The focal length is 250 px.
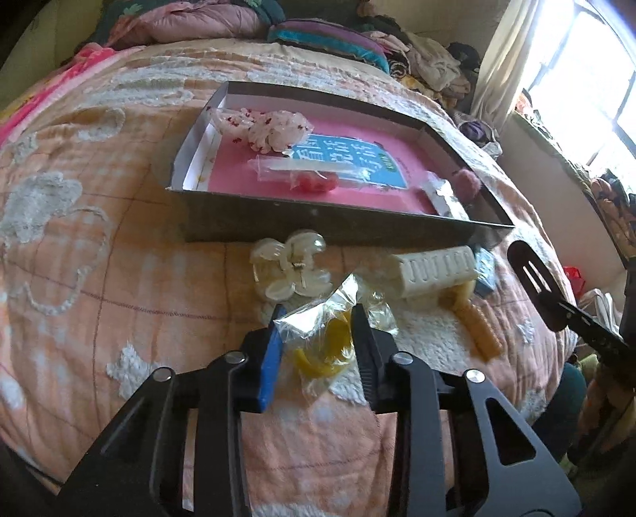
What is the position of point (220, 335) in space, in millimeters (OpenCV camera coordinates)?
(-49, 41, 113)

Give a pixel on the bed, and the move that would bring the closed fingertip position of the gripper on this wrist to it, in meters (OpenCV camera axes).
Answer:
(119, 278), offset (-0.111, -0.020, -0.026)

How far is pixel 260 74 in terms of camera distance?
1.242ft

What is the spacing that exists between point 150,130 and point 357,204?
0.727 feet

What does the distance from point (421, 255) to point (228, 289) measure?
0.119m

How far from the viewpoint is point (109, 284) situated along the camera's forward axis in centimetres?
10.1

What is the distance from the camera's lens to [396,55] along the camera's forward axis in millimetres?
1140

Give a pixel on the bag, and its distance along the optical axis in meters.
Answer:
(318,318), 0.110 meters

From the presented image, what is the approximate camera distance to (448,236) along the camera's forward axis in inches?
6.90

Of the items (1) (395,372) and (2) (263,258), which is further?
(2) (263,258)

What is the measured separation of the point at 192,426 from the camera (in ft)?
0.265

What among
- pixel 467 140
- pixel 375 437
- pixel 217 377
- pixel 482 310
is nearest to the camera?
pixel 217 377

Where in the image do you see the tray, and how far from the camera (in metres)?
[318,223], 0.139 metres

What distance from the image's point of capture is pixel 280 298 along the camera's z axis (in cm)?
11.7

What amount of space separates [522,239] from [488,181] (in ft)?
0.407

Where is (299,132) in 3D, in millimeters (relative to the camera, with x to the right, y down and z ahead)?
(-15, -107, 199)

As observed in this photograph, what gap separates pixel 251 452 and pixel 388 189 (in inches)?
9.01

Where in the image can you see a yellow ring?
(322, 354)

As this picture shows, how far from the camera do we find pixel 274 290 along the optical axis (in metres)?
0.117

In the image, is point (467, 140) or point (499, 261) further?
point (467, 140)

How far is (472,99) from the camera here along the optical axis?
127.7 centimetres
